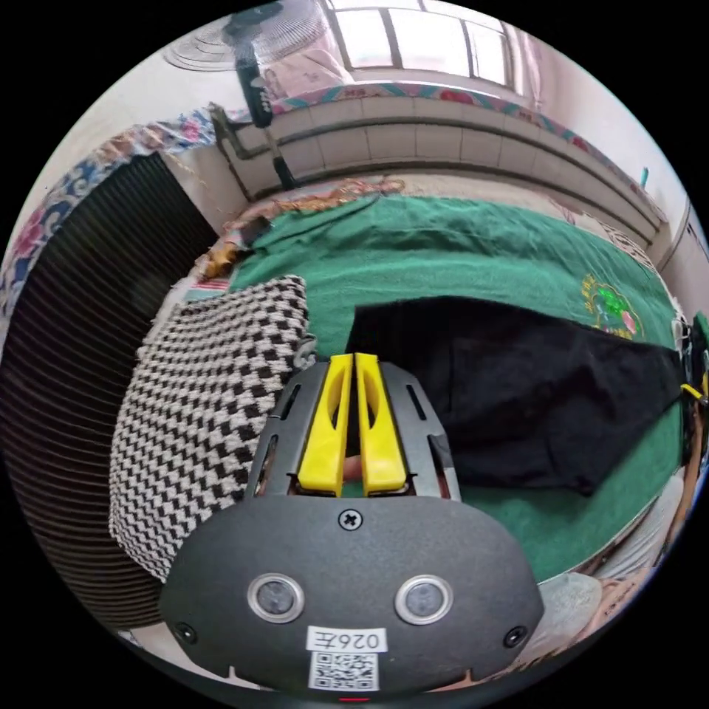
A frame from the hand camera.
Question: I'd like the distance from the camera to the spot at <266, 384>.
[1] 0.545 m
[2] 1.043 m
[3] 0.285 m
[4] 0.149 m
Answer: [3]

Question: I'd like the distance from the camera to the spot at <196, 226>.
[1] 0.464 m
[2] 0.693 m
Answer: [2]

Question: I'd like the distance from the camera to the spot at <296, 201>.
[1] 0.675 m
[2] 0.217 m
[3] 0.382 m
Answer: [1]

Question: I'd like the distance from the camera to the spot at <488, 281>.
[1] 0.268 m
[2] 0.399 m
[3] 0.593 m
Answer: [2]

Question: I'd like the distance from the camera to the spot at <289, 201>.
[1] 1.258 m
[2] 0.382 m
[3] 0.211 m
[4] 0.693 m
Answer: [4]

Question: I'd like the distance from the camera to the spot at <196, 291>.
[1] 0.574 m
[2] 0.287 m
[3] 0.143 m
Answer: [1]

